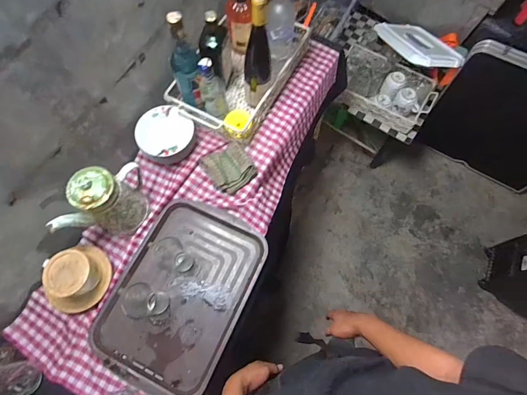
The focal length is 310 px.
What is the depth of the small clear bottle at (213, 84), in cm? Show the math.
Opposite edges: (206, 57), (218, 119)
True size ≈ 16.1 cm
Size in the image = √((218 − 206)² + (119 − 57)²) = 63 px
Depth = focal length × true size ÷ size in the image = 310 × 16.1 ÷ 63 = 79.2 cm
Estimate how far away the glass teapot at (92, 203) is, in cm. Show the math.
Opposite edges: (48, 221), (143, 221)
True size ≈ 22.3 cm
Size in the image = 143 − 48 = 95 px
Depth = focal length × true size ÷ size in the image = 310 × 22.3 ÷ 95 = 72.8 cm
